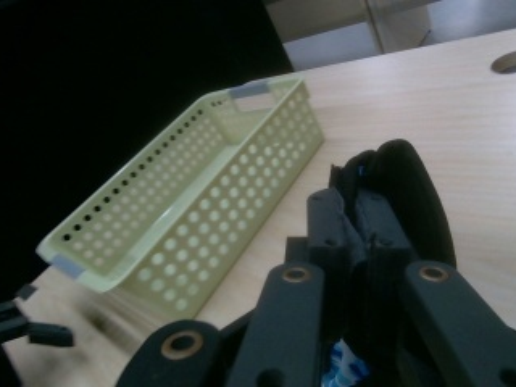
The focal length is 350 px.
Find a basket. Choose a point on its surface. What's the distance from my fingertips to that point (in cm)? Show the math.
Where the fingertips would meet: at (337, 220), depth: about 11.2 cm
Basket: at (171, 245), depth: about 29.0 cm
Forward = object depth - fingertip depth = 29.0 - 11.2 = 17.8 cm
Right of the fingertips: about -12.3 cm
Down from the fingertips: about 3.4 cm
Total distance = sqrt(forward^2 + right^2 + down^2) = sqrt(17.8^2 + (-12.3)^2 + 3.4^2) = 21.9 cm
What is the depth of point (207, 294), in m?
0.322
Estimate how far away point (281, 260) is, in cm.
32.0
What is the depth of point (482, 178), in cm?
28.8
